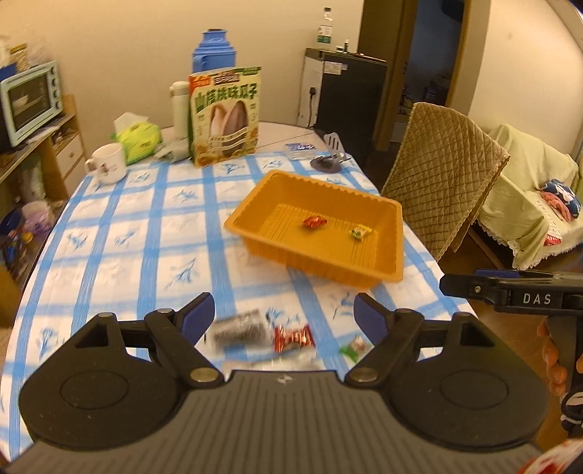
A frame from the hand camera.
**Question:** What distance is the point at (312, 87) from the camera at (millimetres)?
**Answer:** 1103 mm

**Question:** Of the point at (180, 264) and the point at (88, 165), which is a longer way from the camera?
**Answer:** The point at (88, 165)

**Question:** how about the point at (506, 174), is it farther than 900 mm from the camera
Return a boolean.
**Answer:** True

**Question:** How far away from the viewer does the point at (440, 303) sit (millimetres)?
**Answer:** 402 mm

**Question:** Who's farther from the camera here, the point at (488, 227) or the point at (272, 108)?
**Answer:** The point at (488, 227)

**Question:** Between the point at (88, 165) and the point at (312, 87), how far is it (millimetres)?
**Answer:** 963 mm

